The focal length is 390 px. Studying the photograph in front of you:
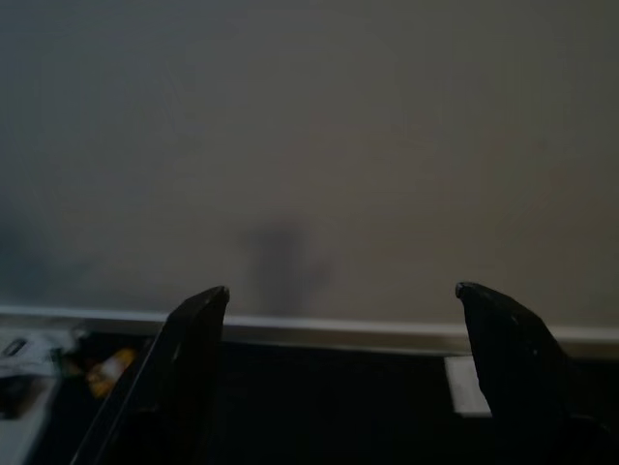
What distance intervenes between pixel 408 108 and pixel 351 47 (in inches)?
3.07

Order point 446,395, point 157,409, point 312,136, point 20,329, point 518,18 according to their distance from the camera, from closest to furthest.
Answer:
point 157,409, point 518,18, point 312,136, point 446,395, point 20,329

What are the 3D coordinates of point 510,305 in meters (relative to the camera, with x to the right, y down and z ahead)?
(0.047, 0.018, 0.091)

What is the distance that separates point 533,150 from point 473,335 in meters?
0.34

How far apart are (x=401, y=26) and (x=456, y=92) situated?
0.08 metres

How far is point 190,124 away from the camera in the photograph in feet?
1.33

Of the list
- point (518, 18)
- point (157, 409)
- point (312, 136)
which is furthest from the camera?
point (312, 136)

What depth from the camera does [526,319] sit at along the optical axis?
84 mm

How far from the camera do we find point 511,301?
9.5 centimetres

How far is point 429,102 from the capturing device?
353mm

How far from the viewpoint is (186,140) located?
0.42 meters

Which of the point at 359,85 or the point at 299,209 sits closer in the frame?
the point at 359,85

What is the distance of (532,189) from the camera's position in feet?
1.36

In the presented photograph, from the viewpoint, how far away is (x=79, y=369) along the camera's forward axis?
0.83m

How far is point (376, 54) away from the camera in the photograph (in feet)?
1.07

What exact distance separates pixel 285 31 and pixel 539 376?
1.042ft

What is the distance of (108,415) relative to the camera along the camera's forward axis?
6.7cm

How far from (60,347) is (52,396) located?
0.11 m

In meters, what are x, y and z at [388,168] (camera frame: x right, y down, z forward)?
(0.086, -0.066, 0.419)

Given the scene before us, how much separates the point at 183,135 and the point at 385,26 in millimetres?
232

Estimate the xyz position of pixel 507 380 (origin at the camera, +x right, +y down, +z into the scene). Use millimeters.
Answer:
(43, 33, 84)

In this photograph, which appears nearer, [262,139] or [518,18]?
[518,18]

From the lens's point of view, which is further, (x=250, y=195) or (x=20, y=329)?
(x=20, y=329)
